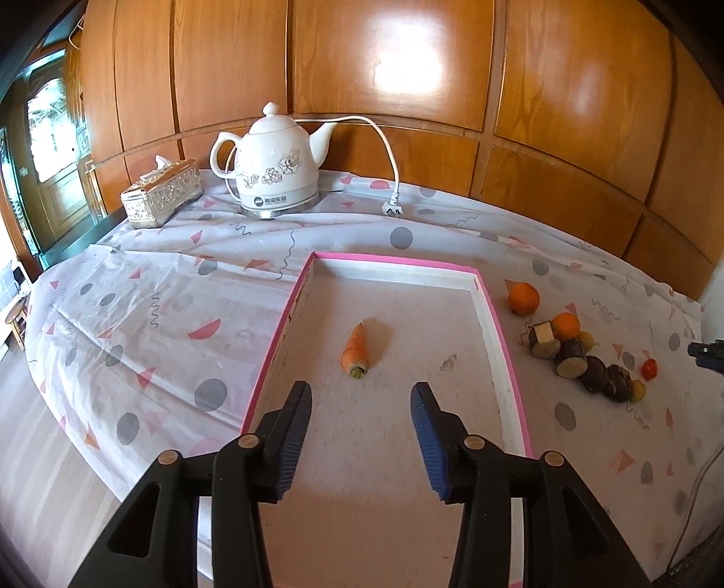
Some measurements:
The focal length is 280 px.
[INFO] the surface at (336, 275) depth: 31 cm
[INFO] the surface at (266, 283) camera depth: 31 cm
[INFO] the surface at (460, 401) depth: 21 cm
